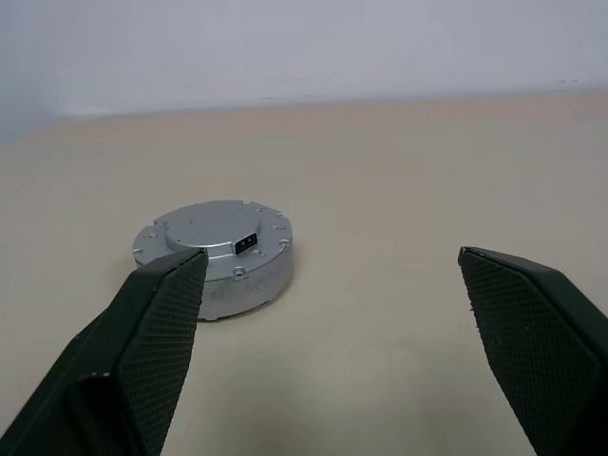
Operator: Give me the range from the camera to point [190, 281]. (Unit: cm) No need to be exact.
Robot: approximately 9cm
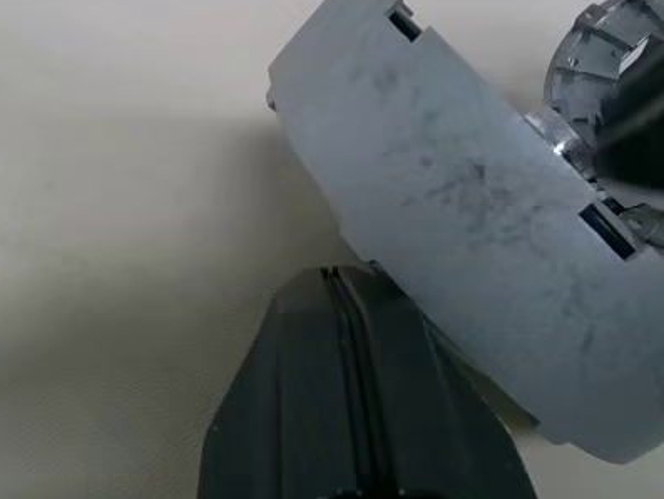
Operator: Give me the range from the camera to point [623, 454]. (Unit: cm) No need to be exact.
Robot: approximately 8cm
